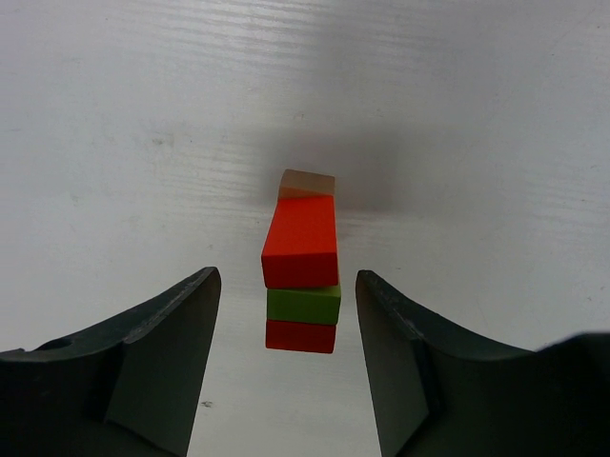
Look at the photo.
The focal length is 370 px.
Q: Say which is nearer to the lens: the wood block tower at x=302, y=271 or the surface at x=228, y=202.
A: the wood block tower at x=302, y=271
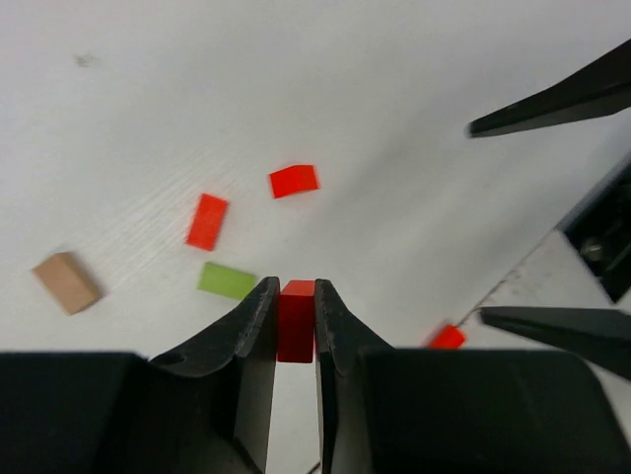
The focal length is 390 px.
Q: Say which is nearer to the lens: the tan block at x=65, y=283 or the red block at x=297, y=322.
A: the red block
